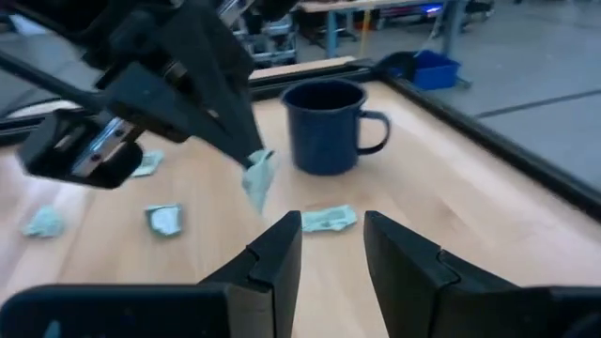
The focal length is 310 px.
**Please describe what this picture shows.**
The picture shows a wooden tabletop with a dark blue mug and several small pale green pieces, one of which is held by a black robotic gripper, while the fingers of another gripper appear in the foreground.

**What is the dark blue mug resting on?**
The dark blue mug is resting on a light wooden tabletop.

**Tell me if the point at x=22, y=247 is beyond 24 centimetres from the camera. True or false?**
True

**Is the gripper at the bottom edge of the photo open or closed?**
It is open.

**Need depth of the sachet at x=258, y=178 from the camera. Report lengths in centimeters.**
13.4 centimetres

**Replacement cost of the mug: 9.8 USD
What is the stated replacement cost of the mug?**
The stated replacement cost of the mug is 9.8 USD.

